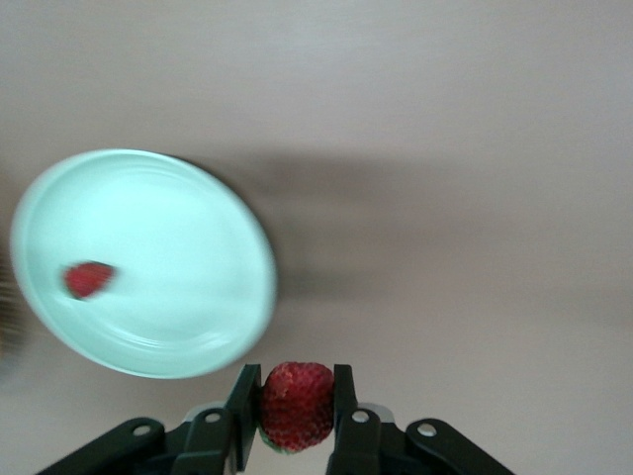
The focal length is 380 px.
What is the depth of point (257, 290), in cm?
31.7
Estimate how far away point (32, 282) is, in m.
0.304
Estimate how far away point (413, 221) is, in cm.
30.9
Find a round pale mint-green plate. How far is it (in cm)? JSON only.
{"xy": [185, 306], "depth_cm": 33.4}
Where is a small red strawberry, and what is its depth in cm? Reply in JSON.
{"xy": [86, 277], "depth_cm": 30.1}
